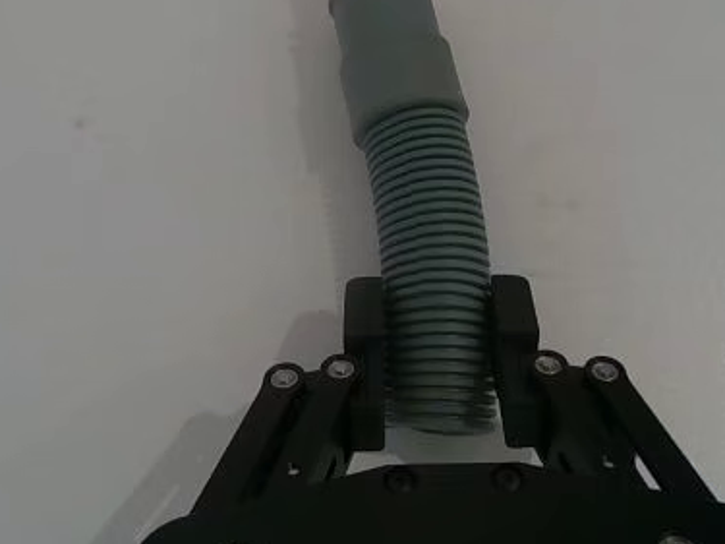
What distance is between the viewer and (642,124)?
0.188m

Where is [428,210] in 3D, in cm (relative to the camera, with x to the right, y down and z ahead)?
(1.4, -1.4, 16.4)

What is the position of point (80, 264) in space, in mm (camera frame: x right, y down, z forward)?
(-64, -2, 177)

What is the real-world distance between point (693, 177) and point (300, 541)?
136 millimetres

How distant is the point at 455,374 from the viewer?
0.518ft

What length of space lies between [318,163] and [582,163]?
6.6 cm

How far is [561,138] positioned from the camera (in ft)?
0.613

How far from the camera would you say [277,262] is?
0.590 ft

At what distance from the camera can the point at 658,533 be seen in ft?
0.320

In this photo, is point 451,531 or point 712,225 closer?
point 451,531

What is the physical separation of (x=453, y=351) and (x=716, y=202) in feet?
0.262

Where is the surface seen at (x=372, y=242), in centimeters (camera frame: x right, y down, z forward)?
(0.3, -0.7, 18.3)

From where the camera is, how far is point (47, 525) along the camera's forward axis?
16.1 centimetres

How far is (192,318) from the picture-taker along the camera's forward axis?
0.573 feet

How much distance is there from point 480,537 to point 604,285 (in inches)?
3.60

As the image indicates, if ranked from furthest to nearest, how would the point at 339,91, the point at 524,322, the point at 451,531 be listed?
1. the point at 339,91
2. the point at 524,322
3. the point at 451,531

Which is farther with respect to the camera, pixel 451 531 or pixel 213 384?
pixel 213 384

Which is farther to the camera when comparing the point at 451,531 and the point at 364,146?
the point at 364,146

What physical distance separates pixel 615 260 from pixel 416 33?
0.071 metres

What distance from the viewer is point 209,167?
0.609ft

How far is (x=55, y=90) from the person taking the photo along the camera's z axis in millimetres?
189

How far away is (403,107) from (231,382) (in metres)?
0.072

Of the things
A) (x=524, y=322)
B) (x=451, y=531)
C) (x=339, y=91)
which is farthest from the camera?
(x=339, y=91)
